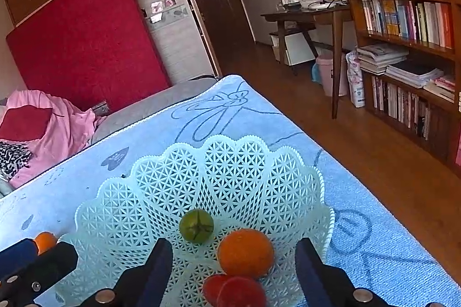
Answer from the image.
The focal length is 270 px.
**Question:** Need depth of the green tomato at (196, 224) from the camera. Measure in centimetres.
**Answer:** 21.3 cm

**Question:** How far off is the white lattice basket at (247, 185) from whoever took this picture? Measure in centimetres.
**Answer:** 24.9 cm

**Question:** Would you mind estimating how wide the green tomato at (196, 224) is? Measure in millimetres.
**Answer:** 29 mm

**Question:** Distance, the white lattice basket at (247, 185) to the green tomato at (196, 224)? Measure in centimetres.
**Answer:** 6.4 cm

